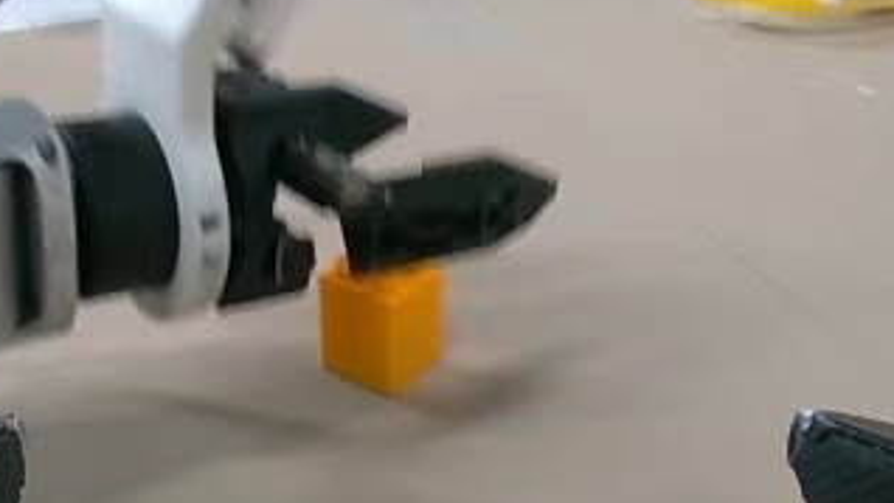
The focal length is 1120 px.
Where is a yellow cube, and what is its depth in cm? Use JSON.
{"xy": [383, 321], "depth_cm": 35.0}
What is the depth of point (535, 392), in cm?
36.5
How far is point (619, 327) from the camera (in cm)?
39.4
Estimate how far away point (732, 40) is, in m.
0.66
